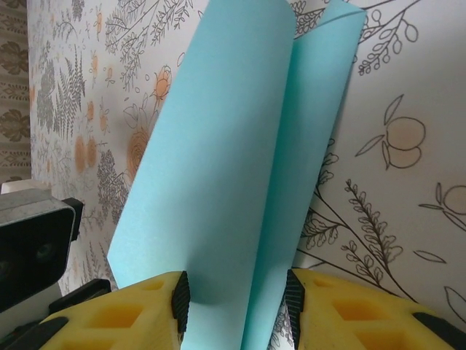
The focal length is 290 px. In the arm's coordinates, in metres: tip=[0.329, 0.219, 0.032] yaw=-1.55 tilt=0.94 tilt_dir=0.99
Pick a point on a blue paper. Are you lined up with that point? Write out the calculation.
Blue paper: pixel (193, 214)
Spot straight below the gripper: (253, 278)
Gap right in the image ≈ -0.011 m
Gap up in the image ≈ 0.022 m
Image right, in the arm's axes = (cos(yaw), sin(yaw)) = (cos(-1.55), sin(-1.55)) = (0.021, -1.000)
Image up, in the arm's axes = (-sin(yaw), cos(yaw)) = (1.000, 0.021)
Move = gap right · image right + gap up · image up = -0.011 · (0.021, -1.000) + 0.022 · (1.000, 0.021) = (0.022, 0.011) m
New position = tip + move = (0.329, 0.219) + (0.022, 0.011) = (0.351, 0.230) m
Length of the move = √(0.022² + 0.011²) = 0.025 m
Lined up (within 0.02 m)? 0.025 ≥ 0.02, so no
